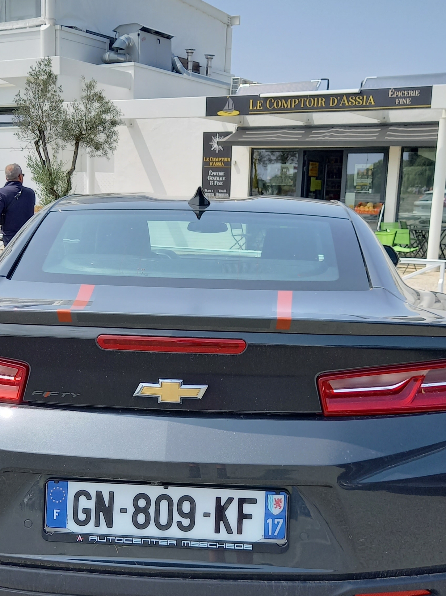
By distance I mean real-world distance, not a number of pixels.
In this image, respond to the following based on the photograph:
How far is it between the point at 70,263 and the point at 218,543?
4.00ft

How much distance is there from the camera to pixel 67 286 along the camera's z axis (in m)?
2.40

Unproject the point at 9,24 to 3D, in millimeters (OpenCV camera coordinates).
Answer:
(-6865, -8724, 24461)

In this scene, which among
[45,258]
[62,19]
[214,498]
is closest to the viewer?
[214,498]

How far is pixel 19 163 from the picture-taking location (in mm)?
23191

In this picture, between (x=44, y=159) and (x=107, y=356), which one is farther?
(x=44, y=159)

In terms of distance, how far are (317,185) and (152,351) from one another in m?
18.9

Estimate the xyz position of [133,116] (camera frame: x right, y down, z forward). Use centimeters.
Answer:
(-248, -503, 2122)

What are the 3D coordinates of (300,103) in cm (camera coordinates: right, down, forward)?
(178, -445, 1773)

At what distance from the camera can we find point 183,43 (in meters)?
30.5

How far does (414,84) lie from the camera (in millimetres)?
17972

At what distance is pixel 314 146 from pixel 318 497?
1796cm

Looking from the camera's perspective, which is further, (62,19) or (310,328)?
(62,19)

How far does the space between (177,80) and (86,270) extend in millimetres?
24661

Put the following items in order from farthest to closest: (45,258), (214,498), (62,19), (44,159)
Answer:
(62,19)
(44,159)
(45,258)
(214,498)

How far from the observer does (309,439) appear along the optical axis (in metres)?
1.92

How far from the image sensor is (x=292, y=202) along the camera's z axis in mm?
3391

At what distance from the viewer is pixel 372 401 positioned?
6.48ft

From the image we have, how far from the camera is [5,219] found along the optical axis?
33.6ft

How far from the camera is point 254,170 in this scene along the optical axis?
2091 centimetres

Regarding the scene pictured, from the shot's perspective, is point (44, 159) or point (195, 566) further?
point (44, 159)

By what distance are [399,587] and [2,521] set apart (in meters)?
1.05

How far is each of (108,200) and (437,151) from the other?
1429 centimetres
